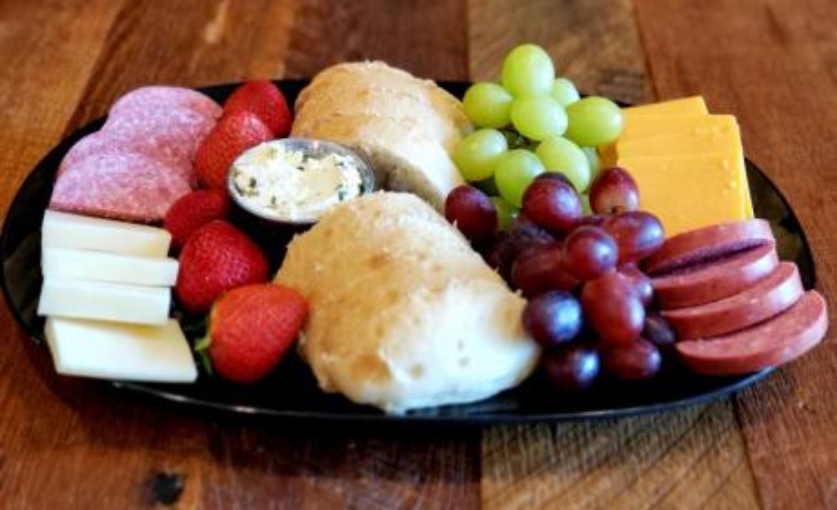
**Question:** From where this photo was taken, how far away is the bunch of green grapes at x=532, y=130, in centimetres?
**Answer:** 72.4 centimetres

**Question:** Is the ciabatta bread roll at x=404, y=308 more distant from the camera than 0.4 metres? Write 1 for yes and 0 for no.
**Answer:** 1

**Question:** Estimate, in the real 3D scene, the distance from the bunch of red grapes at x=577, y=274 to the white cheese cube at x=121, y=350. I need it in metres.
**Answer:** 0.175 metres

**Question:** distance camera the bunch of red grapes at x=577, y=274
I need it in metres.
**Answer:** 0.610 metres

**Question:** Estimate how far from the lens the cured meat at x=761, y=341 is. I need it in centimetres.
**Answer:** 62.2 centimetres

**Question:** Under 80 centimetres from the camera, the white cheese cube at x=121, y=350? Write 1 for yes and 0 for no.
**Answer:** 1

